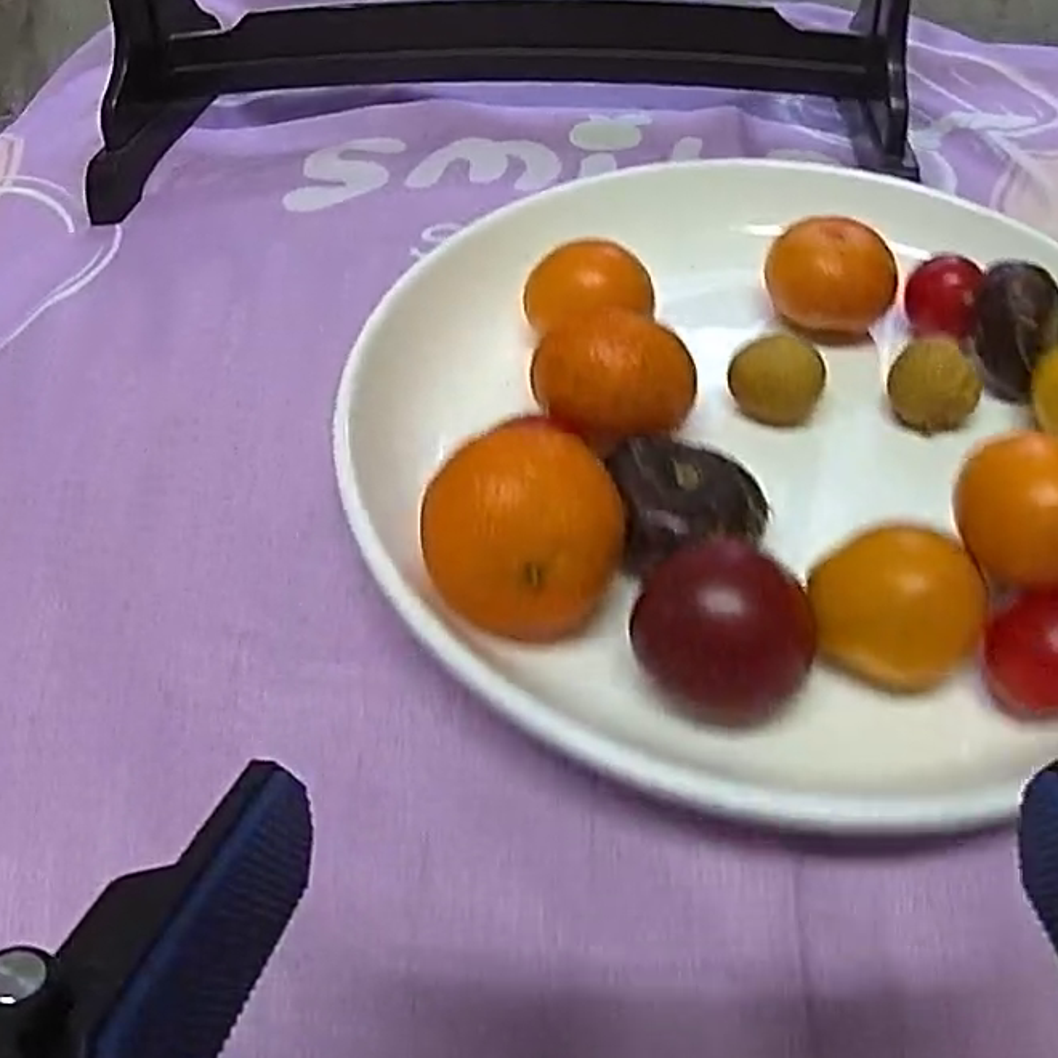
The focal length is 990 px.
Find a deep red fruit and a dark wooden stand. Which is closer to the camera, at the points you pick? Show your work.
Deep red fruit: pixel (723, 630), depth ≈ 19.6 cm
Dark wooden stand: pixel (518, 53), depth ≈ 39.9 cm
Compare the depths: 19.6 < 39.9
Answer: deep red fruit
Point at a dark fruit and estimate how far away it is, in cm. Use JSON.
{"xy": [691, 494], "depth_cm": 23.5}
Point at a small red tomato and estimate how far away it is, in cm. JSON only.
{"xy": [1044, 650], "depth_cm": 20.3}
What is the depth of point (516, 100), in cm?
42.9
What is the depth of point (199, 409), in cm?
28.4
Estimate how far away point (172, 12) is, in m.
0.387
